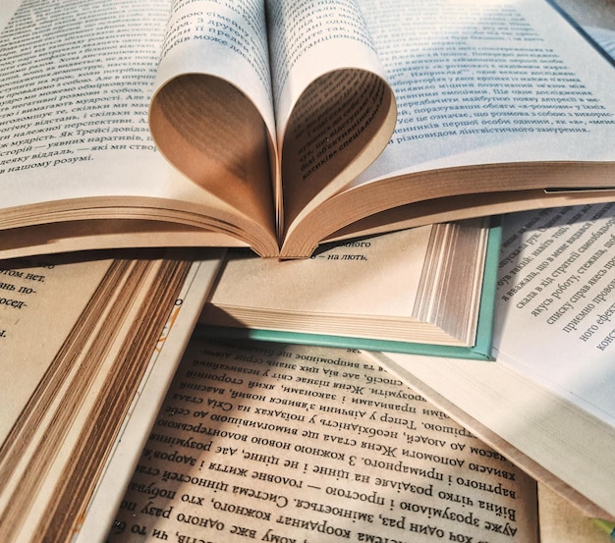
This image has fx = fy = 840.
> Give the depth of the teal book cover relative to the camera. Use centimetres.
about 28.1 centimeters
> Work out how far the book near (367, 293) is from the camera's viewpoint. Use centimetres.
about 28.3 centimeters
> How far do you reckon point (460, 462) is from the yellowed page near (314, 457)? Use centimetres.
about 4.6 centimeters
> Not the pixel distance, the real one: how far is the teal book cover near (389, 346) from the book near (367, 293)? Use centimetres.
about 1.9 centimeters
